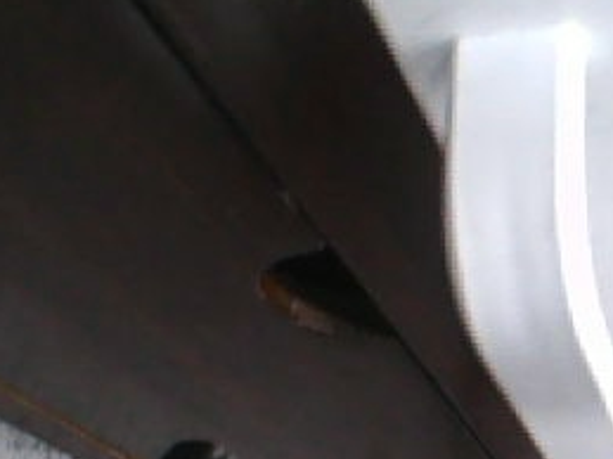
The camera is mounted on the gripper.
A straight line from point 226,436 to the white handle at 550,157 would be 0.19 metres long.
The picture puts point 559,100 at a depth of 0.12 metres.
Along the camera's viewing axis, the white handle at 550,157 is 0.12 metres out.
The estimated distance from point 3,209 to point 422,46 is 0.09 metres.
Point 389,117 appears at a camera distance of 0.15 metres.
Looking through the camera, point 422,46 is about 0.13 metres away.
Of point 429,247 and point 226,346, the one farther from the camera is point 226,346.
